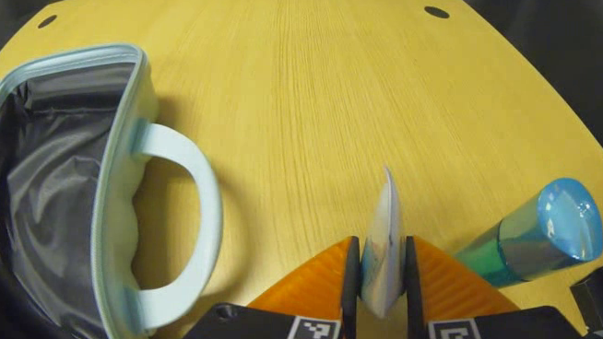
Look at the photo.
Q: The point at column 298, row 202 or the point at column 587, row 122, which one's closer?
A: The point at column 298, row 202.
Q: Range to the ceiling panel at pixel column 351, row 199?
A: No ceiling panel visible.
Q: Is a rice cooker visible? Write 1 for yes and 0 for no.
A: 0
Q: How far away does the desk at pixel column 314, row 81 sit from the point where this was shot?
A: 29.4 cm.
